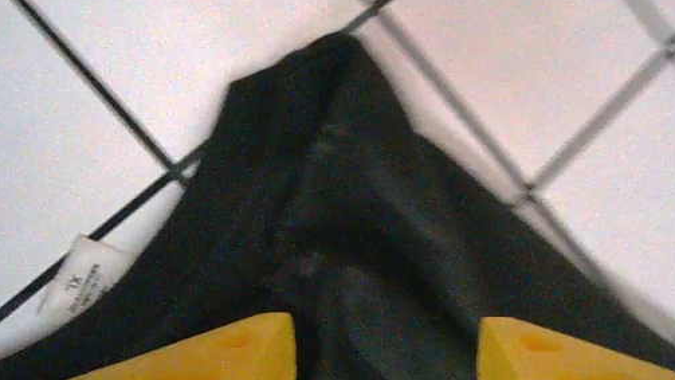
1. If the camera rolled a half turn around its lens axis, which side of the image would the small white label at pixel x=93, y=266 be on, right or left?
right
2. Which side should I shove the small white label at pixel x=93, y=266 from, left or right, so it slides out of the frame across the more distant side edge?
left
